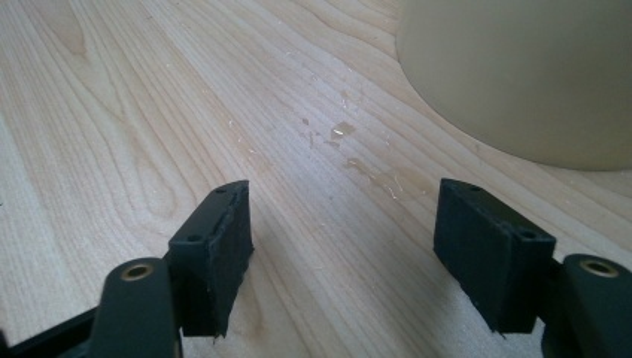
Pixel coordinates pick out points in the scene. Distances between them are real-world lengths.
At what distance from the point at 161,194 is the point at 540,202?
0.442ft

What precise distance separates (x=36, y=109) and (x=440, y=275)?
0.174m

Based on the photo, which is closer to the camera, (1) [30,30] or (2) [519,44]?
(2) [519,44]

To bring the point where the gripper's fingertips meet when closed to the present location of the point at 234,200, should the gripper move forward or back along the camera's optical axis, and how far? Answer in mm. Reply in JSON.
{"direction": "back", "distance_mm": 32}

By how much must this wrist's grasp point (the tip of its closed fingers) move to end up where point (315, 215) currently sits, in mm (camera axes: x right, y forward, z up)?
(-9, -1, -6)

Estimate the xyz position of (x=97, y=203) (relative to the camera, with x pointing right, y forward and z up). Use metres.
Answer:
(-0.077, 0.114, -0.009)

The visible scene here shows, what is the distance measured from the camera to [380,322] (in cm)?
9.4

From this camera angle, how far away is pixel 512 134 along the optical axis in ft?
0.388

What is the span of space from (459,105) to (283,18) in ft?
0.335

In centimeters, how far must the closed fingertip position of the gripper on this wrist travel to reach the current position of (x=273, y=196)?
2.4

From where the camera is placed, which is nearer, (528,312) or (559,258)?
(528,312)

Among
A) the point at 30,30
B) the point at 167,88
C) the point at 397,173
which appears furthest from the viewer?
the point at 30,30

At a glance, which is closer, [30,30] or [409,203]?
[409,203]

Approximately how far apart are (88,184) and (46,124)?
40 millimetres

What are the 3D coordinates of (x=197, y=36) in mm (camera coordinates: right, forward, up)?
(-60, 163, 72)

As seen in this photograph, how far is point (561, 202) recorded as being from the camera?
11.4cm

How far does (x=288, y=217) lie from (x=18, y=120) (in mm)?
124

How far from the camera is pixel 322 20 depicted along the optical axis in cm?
17.0

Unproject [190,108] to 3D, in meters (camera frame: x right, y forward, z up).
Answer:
(-0.053, 0.138, 0.030)

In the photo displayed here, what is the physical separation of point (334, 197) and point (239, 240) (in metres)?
0.045

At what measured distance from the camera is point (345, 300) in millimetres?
97

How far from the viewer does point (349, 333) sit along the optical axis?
0.303ft

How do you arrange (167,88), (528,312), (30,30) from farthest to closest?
(30,30)
(167,88)
(528,312)

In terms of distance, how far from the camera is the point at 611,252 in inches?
4.10

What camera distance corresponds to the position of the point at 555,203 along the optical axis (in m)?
0.113

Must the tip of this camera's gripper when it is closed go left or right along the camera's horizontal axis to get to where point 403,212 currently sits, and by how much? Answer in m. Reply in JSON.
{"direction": "right", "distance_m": 0.021}

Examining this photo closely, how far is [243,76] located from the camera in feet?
0.484
